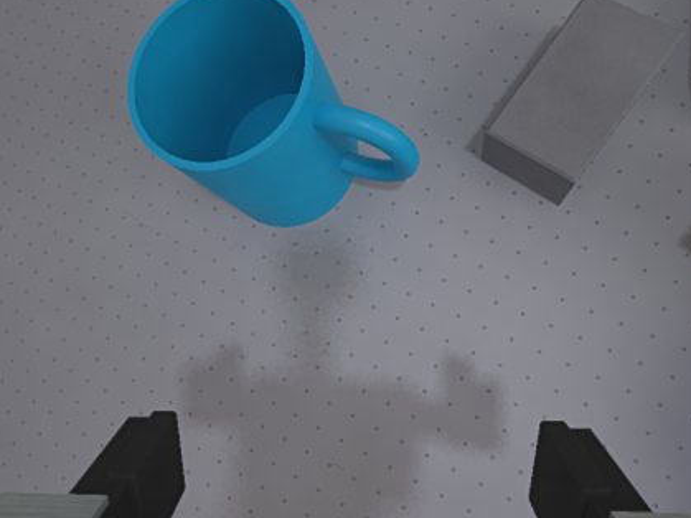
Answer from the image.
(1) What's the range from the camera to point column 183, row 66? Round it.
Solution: 20 centimeters.
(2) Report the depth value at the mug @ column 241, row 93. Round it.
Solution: 24 centimeters.
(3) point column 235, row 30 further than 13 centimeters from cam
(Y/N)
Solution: Y.
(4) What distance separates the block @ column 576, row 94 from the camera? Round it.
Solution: 19 centimeters.
